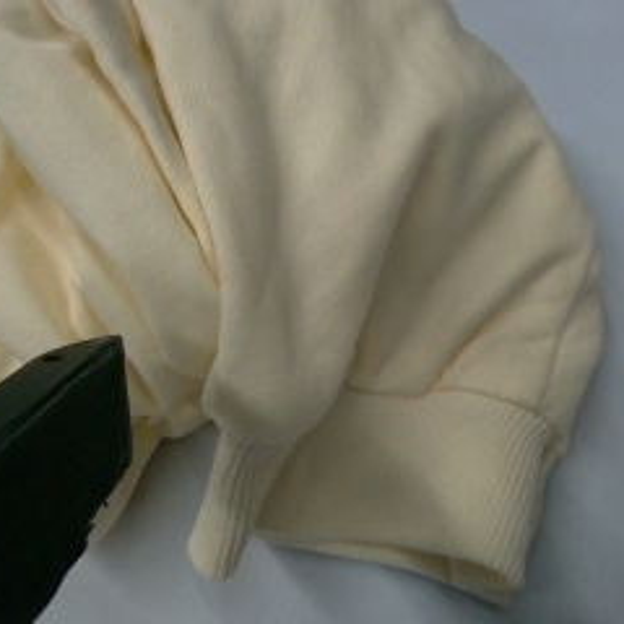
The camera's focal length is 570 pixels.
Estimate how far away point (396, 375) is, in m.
0.135
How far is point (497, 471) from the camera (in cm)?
12.2
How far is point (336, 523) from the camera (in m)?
0.130
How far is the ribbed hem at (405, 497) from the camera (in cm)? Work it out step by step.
Physical size ≈ 4.0 cm
Endpoints: (388, 561), (434, 393)
Size in the image = √((434 - 388)² + (561 - 393)²) = 174 px
Depth = focal length · physical size / size in the image = 570 · 4.0 / 174 = 13.1 cm
